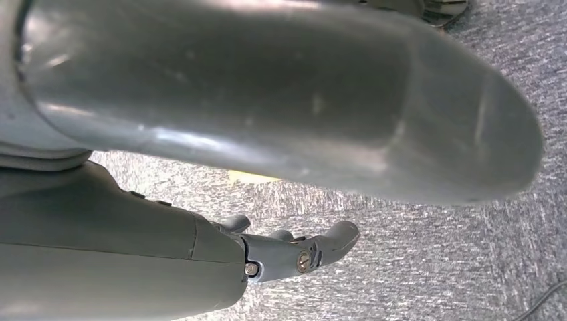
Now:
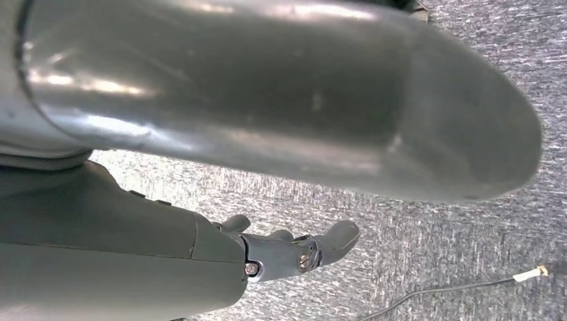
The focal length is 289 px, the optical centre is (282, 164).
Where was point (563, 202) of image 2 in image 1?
out of view
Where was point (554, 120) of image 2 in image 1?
out of view
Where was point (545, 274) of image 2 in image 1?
out of view
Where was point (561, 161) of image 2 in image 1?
out of view
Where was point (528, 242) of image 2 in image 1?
out of view
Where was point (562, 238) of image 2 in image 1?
out of view
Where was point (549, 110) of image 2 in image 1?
out of view
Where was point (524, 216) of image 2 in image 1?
out of view
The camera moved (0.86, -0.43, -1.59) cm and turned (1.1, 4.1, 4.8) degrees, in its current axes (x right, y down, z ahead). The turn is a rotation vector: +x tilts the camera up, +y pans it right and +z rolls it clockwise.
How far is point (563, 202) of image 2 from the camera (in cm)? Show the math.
In image 1: out of view, so can't triangulate
Estimated depth ≈ 43.2 cm
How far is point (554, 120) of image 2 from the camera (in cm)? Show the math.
In image 1: out of view, so can't triangulate
Estimated depth ≈ 44.0 cm
